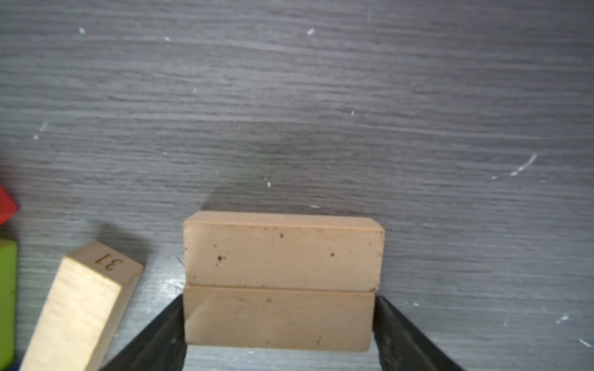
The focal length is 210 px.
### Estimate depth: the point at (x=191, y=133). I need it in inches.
3.3

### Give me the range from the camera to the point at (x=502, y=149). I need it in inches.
3.2

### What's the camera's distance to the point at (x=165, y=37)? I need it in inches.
3.0

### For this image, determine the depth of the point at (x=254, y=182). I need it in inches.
3.4

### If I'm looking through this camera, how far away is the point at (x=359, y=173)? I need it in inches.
3.3

